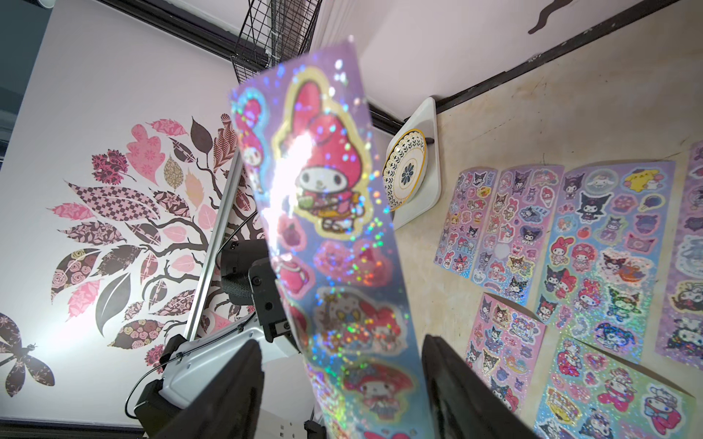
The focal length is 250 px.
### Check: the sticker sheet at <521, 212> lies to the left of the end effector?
no

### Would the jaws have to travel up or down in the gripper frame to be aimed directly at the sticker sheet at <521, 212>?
Move down.

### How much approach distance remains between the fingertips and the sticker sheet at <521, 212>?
The sticker sheet at <521, 212> is 235 millimetres ahead.

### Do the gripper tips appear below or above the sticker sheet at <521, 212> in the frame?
The gripper tips appear below the sticker sheet at <521, 212> in the frame.

